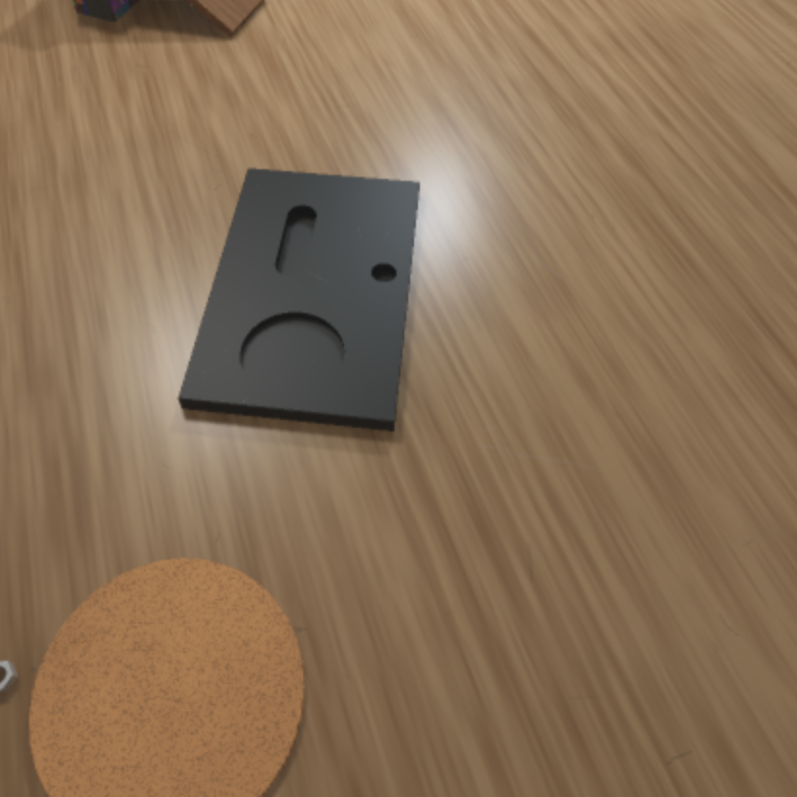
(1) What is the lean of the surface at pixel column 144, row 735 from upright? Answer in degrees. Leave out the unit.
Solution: 90
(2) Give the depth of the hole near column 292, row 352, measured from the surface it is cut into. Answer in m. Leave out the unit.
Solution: 0.004
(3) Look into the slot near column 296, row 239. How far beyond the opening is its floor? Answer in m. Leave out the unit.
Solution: 0.007
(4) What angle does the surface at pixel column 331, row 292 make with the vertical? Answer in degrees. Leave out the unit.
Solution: 90
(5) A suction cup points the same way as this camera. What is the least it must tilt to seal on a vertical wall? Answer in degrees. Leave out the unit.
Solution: 57
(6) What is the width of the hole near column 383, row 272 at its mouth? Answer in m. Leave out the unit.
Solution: 0.013
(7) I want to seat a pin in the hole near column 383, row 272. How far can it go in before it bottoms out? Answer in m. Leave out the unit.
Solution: 0.006
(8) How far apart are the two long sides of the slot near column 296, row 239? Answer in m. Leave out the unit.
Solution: 0.016
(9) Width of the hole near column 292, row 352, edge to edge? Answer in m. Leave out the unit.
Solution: 0.049
